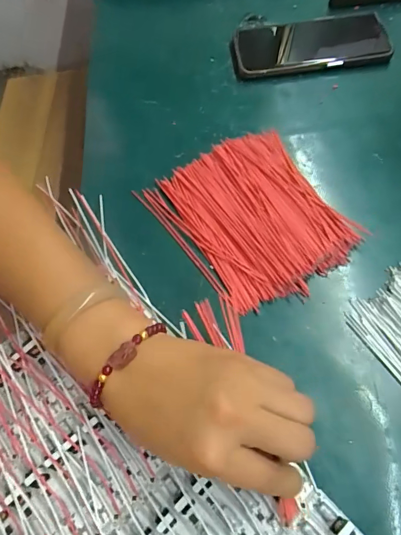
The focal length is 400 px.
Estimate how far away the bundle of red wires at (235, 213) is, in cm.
34.0
